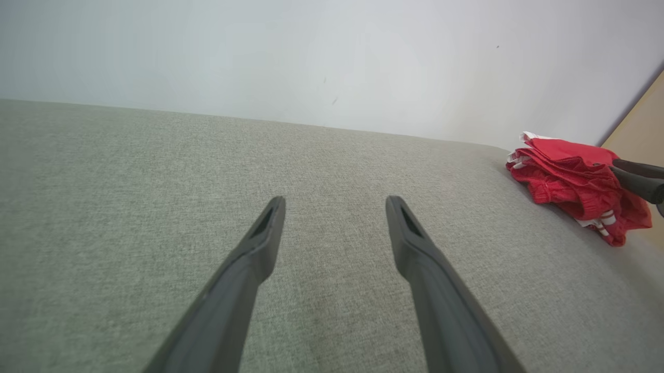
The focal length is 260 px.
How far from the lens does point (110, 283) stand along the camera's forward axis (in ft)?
0.381

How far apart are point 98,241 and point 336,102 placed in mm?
473

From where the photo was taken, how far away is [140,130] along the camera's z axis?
0.755ft

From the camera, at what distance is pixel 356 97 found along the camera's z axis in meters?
0.545

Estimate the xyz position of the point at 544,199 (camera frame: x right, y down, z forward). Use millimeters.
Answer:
(276, 24, 315)

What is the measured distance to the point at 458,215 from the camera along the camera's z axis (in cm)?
25.0

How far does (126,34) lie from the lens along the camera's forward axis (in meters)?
0.355

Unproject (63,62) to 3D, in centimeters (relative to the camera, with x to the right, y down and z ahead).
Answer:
(-38.8, -17.2, 34.4)

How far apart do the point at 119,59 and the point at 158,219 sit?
1.213 feet

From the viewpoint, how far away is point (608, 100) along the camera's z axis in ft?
2.896

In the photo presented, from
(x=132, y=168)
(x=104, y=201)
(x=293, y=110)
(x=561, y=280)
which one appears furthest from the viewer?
(x=293, y=110)

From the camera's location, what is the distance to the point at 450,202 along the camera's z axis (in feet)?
0.870

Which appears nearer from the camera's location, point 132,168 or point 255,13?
point 132,168

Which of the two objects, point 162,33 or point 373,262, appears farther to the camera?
point 162,33

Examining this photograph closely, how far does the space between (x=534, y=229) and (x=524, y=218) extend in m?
0.020

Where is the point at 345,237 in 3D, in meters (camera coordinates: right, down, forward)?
(0.011, 0.041, 0.181)

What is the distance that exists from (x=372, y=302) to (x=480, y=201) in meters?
0.215

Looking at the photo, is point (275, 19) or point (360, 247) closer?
point (360, 247)

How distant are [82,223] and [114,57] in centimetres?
36.1

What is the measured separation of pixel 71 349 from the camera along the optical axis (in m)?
0.093

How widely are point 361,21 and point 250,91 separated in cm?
24.3

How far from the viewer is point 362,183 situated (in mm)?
248

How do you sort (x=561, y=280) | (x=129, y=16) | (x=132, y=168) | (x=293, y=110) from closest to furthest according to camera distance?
(x=132, y=168), (x=561, y=280), (x=129, y=16), (x=293, y=110)
